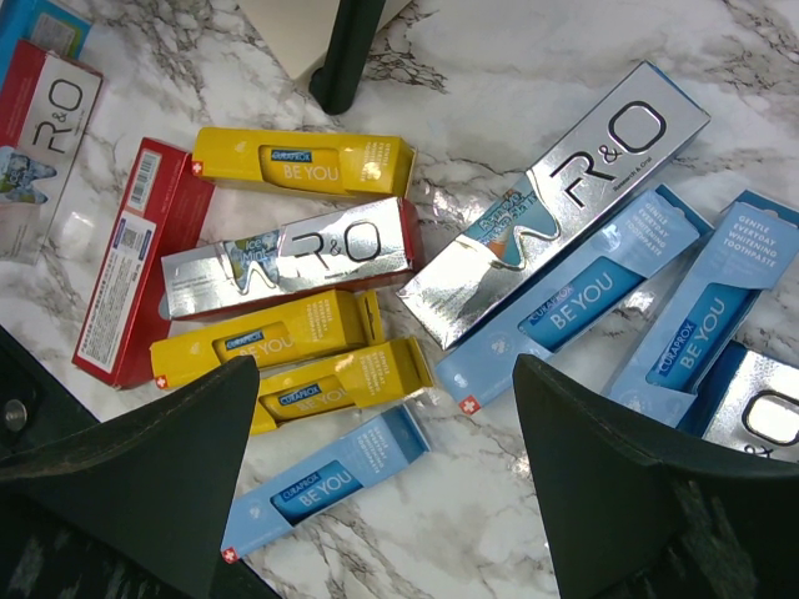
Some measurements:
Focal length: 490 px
Is more or less of the red box near (x=165, y=206) found on the photo's left half than on its right half? more
Does moving the light blue cardboard toothpaste box near (x=656, y=227) to the image centre require decreasing its x-coordinate? yes
